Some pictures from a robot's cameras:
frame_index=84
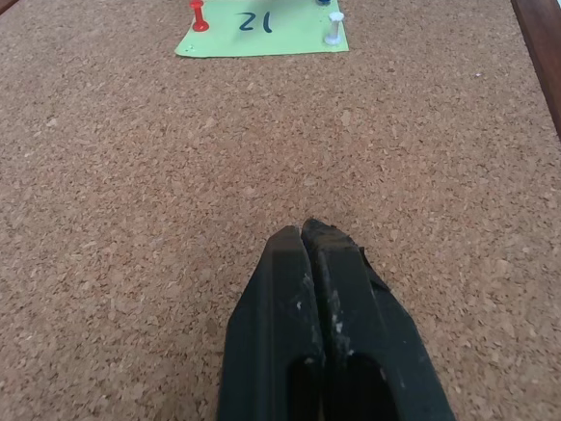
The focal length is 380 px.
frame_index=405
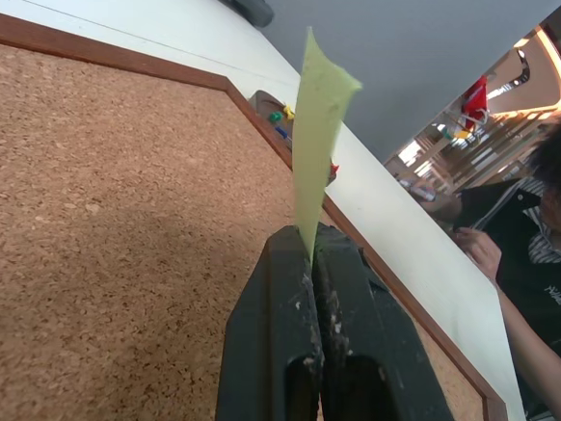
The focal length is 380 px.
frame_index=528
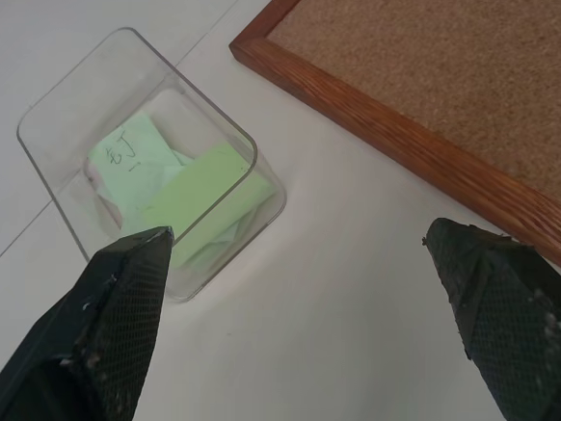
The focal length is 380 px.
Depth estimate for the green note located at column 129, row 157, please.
About 24.3 cm.
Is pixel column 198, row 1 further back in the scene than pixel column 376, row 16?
Yep.
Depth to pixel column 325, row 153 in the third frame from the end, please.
About 12.4 cm.
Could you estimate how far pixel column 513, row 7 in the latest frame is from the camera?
About 20.8 cm.
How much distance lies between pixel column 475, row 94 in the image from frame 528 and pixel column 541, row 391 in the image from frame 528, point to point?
About 17.2 cm.
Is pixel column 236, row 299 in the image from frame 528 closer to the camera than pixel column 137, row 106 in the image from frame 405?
Nope.
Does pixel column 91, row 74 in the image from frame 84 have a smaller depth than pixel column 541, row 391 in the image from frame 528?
Nope.
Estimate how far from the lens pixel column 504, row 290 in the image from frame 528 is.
About 7.1 cm.
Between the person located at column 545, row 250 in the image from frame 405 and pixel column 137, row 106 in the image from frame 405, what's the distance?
About 100.1 cm.
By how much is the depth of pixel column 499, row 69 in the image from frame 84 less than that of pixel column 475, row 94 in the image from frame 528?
5.1 cm.
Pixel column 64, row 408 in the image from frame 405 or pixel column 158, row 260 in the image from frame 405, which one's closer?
Pixel column 64, row 408 in the image from frame 405.
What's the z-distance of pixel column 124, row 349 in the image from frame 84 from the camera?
About 8.8 cm.
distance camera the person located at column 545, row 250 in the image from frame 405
About 88.9 cm.
